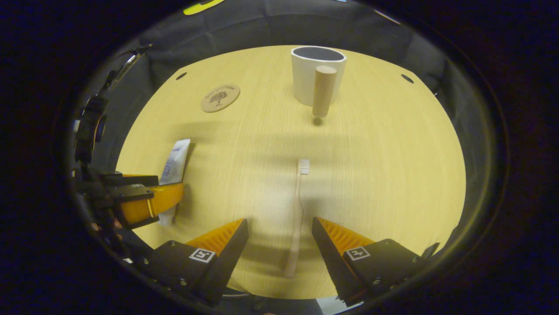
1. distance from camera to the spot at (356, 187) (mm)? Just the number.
161
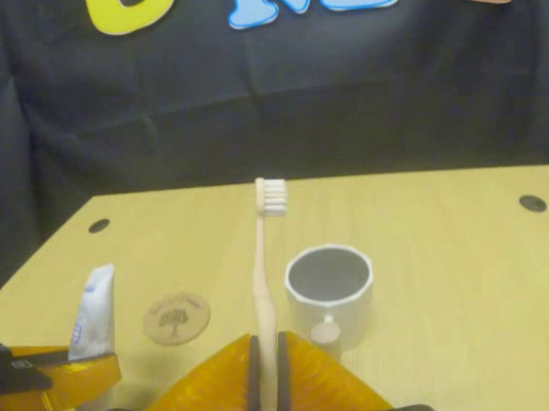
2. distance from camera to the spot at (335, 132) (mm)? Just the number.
650
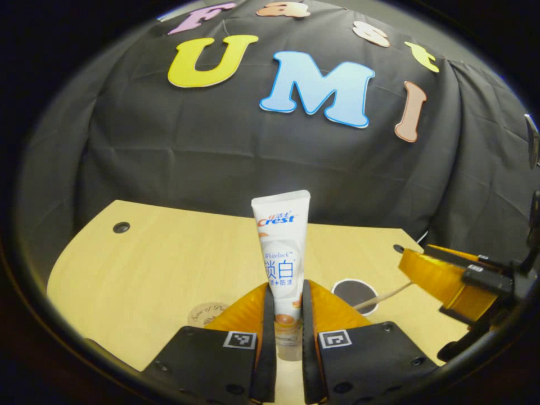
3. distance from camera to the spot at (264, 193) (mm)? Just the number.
710
